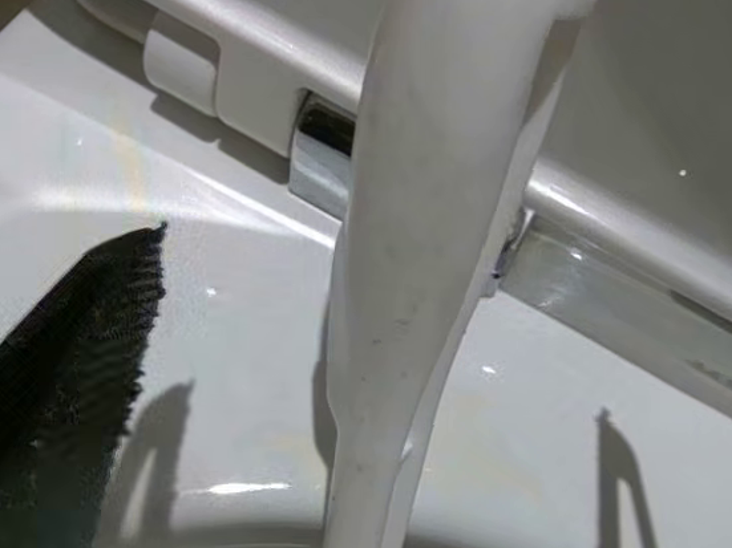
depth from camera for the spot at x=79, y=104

about 8.5 in

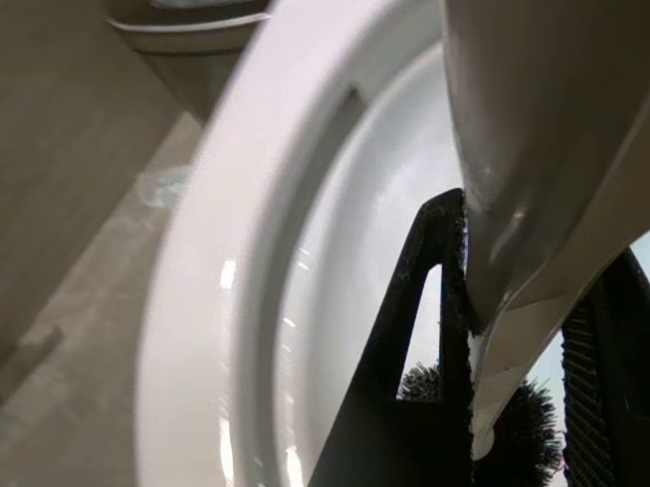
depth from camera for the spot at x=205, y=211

about 12.6 in

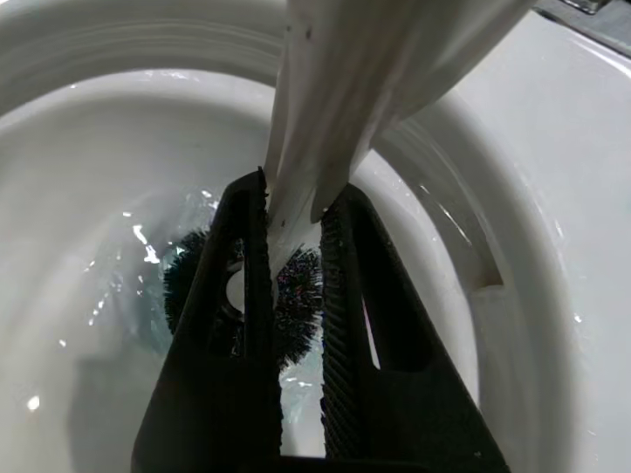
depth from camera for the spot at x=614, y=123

about 9.6 in

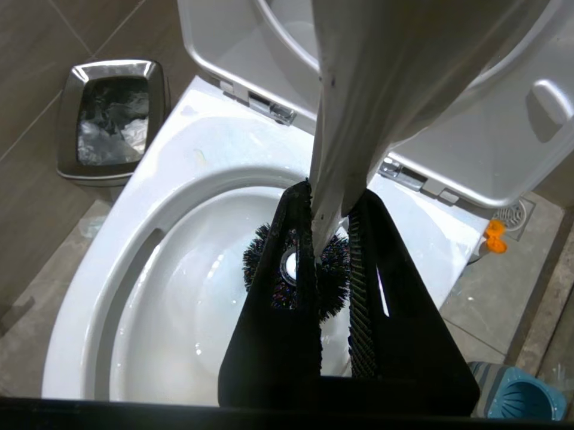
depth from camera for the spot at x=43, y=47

about 24.4 in

